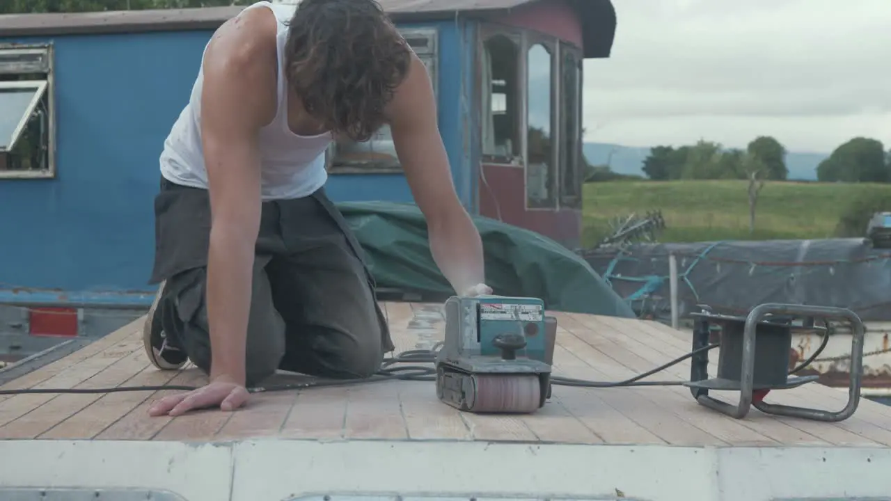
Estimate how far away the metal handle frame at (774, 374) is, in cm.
201.4
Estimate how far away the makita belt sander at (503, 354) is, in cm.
215.8
